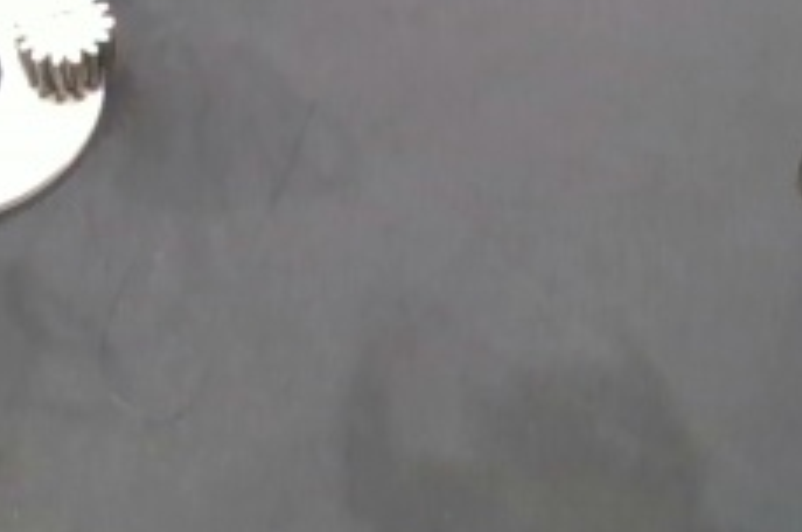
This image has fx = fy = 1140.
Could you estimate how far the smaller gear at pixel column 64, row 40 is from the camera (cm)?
Approximately 48 centimetres
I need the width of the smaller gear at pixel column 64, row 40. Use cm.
Approximately 4 centimetres
